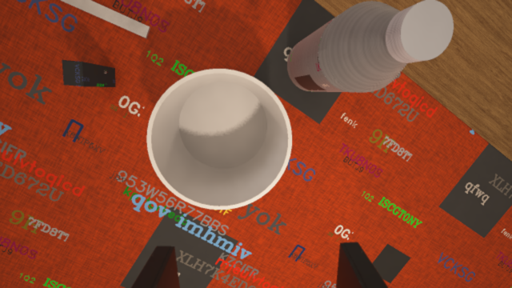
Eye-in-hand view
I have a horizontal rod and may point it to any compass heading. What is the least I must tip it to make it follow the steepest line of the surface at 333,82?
Around 90 degrees
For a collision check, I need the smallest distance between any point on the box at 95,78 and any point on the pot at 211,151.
Around 7.3 centimeters
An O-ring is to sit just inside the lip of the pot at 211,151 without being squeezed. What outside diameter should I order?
Around 11.7 centimeters
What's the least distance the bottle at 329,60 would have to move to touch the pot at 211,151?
Around 4.1 centimeters
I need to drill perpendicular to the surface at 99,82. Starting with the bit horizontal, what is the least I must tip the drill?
Around 0 degrees
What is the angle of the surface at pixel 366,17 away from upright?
Around 27 degrees
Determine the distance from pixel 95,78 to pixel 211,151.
Around 14.6 centimeters
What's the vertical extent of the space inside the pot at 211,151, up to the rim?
Around 10.1 centimeters
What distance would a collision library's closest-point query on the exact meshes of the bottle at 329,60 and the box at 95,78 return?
Around 20.3 centimeters
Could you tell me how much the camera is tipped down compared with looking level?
Around 76 degrees
